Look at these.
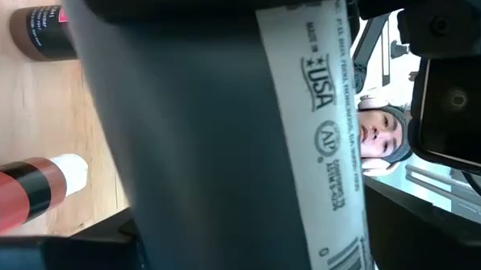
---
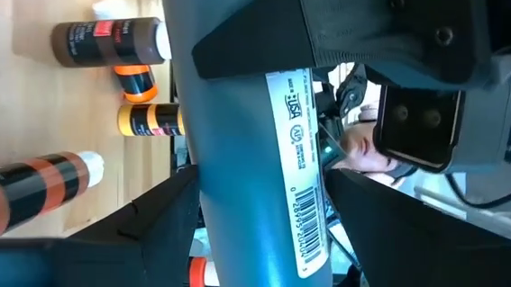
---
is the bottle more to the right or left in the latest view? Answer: left
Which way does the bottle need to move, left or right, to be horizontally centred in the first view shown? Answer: right
